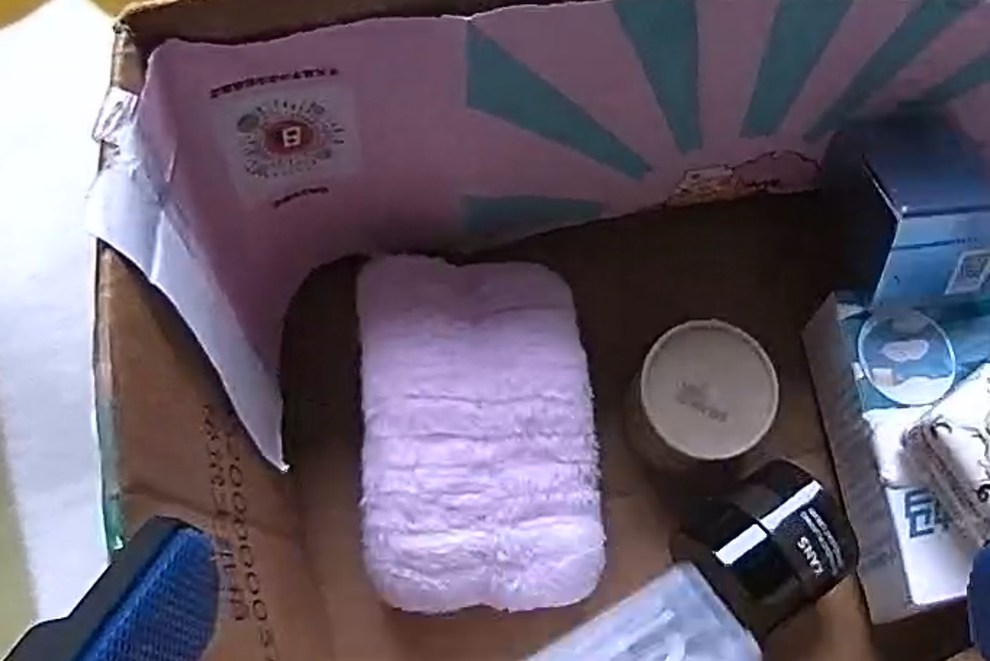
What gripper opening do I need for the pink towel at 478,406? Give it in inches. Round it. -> approximately 2 in
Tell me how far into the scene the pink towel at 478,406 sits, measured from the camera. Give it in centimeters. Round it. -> approximately 19 cm
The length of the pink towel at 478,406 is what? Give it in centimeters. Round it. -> approximately 8 cm
